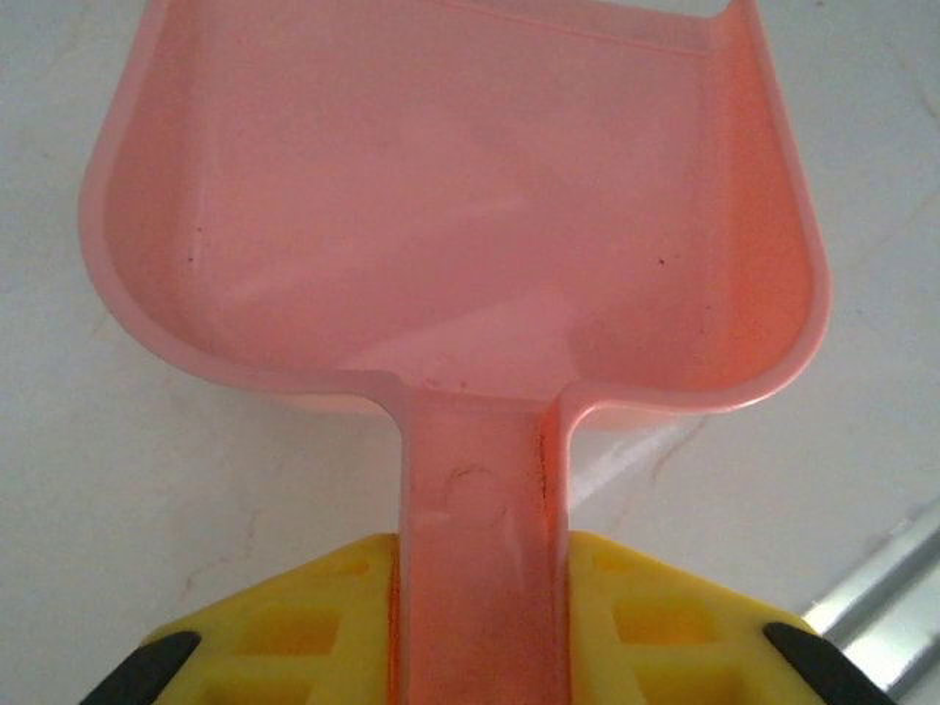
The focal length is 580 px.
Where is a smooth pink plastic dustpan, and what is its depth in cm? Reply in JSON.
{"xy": [494, 219], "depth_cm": 14.5}
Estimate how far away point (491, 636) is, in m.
0.08
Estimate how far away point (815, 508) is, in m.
0.18
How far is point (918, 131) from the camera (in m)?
0.20
